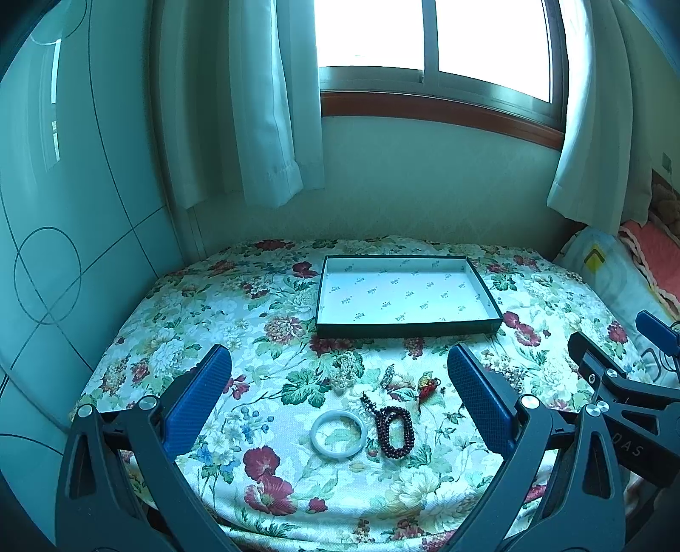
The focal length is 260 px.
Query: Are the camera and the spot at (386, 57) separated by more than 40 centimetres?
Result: Yes.
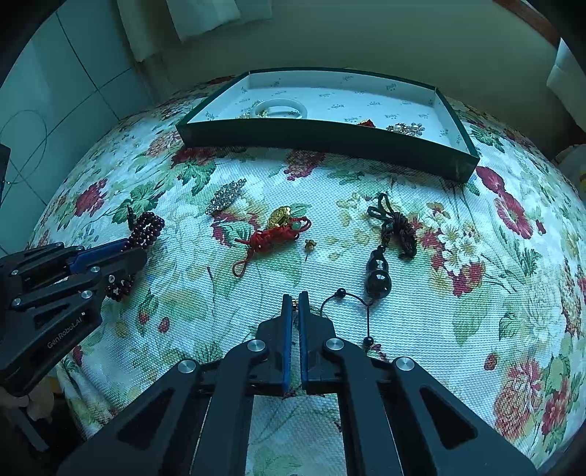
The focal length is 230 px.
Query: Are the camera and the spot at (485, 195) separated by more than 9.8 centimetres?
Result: Yes.
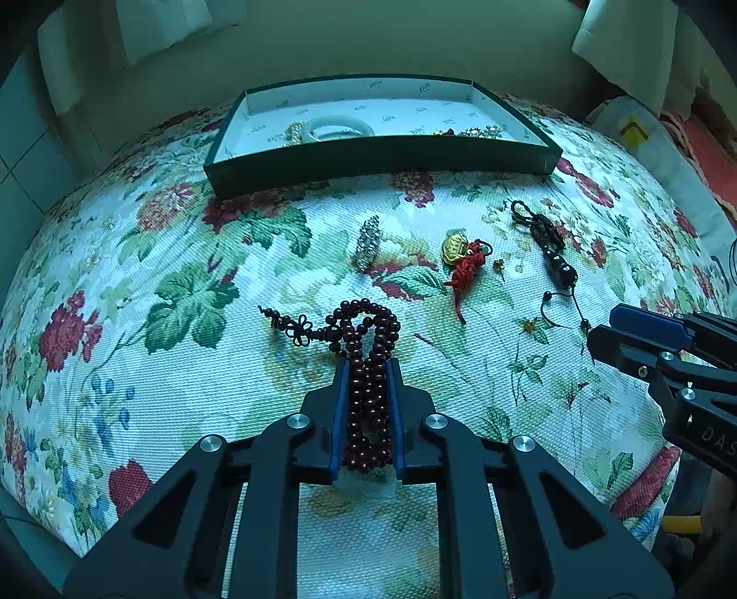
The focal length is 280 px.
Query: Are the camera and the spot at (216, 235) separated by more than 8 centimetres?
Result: Yes.
